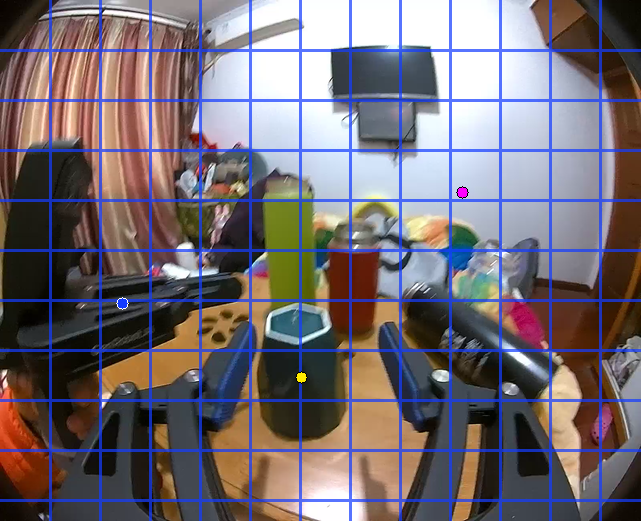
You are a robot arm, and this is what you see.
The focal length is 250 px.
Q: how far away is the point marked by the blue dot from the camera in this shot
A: 9.4 cm.
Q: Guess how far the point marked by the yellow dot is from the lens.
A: 14.5 cm.
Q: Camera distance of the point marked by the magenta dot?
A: 147.4 cm.
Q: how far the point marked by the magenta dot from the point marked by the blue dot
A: 186.4 cm.
